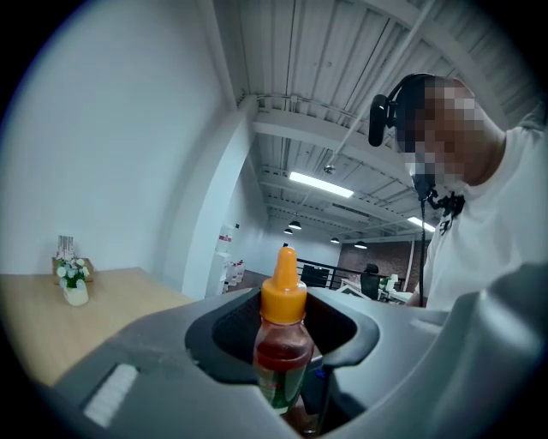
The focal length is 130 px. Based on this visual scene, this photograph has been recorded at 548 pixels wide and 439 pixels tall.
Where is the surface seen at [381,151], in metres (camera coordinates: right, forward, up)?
(1.503, 1.406, 1.003)

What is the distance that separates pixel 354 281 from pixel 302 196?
2808 mm

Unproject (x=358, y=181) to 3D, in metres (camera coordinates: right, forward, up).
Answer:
(1.816, 2.508, 0.888)

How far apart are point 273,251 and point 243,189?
101.08 inches

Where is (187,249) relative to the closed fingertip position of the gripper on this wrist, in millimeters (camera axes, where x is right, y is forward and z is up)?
(-775, 877, -187)

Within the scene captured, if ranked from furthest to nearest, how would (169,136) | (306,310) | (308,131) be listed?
(308,131) > (169,136) > (306,310)

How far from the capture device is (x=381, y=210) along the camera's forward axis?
320.1cm

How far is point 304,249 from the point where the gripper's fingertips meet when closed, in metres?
4.58

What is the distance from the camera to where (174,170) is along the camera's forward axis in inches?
33.93

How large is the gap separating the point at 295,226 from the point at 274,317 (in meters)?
4.25

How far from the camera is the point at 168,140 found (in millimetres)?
692

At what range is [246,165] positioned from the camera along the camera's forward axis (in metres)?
2.35

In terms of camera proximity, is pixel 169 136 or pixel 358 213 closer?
pixel 169 136

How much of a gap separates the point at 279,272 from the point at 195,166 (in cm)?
141.1

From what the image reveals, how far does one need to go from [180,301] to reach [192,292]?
0.69 metres

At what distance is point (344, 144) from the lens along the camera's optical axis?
55.53 inches

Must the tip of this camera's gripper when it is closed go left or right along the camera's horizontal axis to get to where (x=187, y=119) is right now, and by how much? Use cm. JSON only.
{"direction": "left", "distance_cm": 73.6}

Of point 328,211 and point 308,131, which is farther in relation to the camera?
point 328,211

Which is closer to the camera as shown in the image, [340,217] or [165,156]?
[165,156]

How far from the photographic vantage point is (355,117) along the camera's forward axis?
1.22 meters

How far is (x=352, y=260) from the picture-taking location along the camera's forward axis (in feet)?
14.79

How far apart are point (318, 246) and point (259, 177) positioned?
3.09 m

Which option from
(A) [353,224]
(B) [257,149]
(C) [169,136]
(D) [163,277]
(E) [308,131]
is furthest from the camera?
(A) [353,224]

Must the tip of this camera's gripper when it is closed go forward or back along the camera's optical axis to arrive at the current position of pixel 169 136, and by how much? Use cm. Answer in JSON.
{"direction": "forward", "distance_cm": 57.6}

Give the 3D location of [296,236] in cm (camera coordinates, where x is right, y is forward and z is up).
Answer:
(73.6, 455.4, -52.9)

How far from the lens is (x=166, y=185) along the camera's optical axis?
830 mm

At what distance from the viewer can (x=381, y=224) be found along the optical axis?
11.967ft
